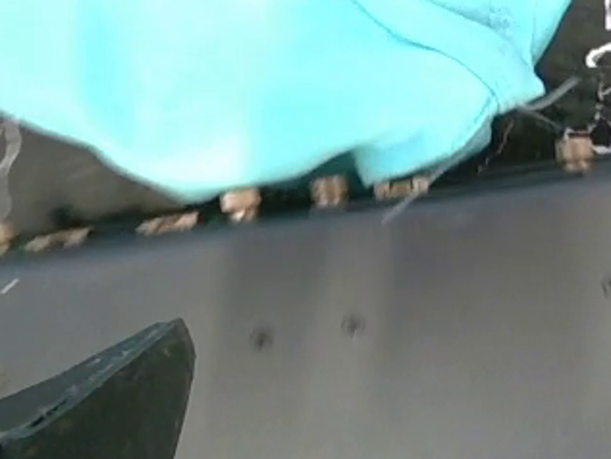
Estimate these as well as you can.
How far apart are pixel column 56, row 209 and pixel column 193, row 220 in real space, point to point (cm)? That's roughly 6.0 centimeters.
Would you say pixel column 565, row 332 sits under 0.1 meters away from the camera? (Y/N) N.
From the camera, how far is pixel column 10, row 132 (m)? Its depth is about 0.238 meters.
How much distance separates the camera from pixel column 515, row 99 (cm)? Maybe 19.0 centimeters.
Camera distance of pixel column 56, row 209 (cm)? Close to 24.0 centimeters.
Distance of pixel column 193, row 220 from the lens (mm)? Depth: 200 millimeters.
